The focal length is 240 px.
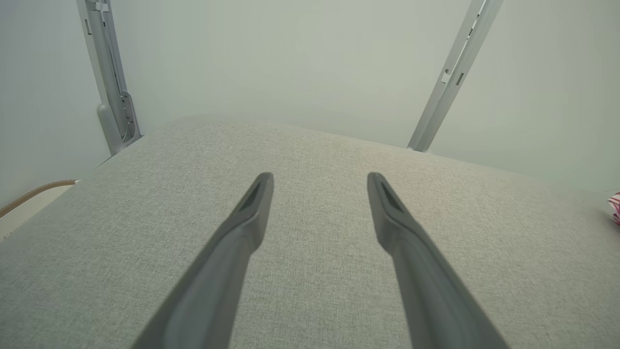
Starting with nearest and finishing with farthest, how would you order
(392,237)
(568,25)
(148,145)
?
1. (392,237)
2. (148,145)
3. (568,25)

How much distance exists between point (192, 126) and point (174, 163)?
0.132 metres

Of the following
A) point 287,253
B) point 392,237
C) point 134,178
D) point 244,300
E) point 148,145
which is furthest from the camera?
point 148,145

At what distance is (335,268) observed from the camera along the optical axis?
0.231 m

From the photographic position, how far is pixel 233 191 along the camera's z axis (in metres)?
0.295

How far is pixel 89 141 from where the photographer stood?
0.641 metres

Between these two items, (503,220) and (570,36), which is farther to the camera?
(570,36)

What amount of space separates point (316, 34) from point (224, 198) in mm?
542

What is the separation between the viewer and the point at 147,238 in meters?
0.227

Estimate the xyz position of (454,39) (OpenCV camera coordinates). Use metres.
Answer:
(0.382, -0.340, 0.616)

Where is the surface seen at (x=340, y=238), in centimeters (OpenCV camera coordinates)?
(3.2, 8.0, 26.0)

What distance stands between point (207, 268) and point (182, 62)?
80.6cm

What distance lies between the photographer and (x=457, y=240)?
283mm

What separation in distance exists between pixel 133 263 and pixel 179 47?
2.224ft

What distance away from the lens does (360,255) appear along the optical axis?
246mm

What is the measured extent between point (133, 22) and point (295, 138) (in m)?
0.621

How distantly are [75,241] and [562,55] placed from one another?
1.063m

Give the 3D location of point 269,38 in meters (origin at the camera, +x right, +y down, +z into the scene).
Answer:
(-0.115, -0.356, 0.644)

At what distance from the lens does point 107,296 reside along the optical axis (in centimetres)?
18.0

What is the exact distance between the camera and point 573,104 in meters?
0.664

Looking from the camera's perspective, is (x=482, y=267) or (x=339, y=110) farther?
(x=339, y=110)

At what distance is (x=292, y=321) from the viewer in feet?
0.623
